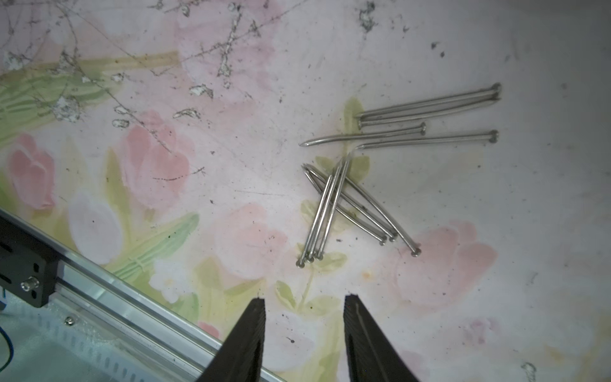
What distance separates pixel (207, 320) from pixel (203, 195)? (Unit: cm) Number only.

11.6

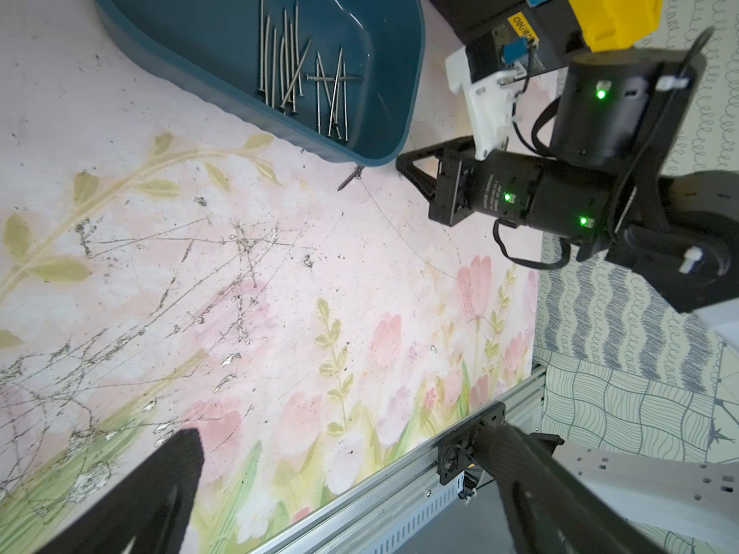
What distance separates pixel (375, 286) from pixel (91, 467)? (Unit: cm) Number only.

28.8

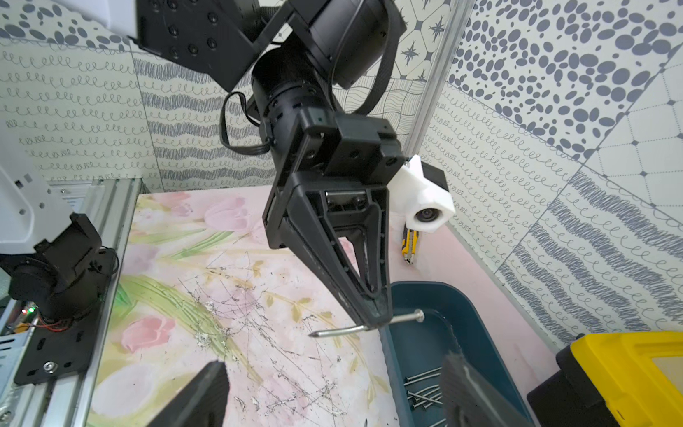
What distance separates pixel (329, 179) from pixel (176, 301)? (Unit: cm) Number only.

40.5

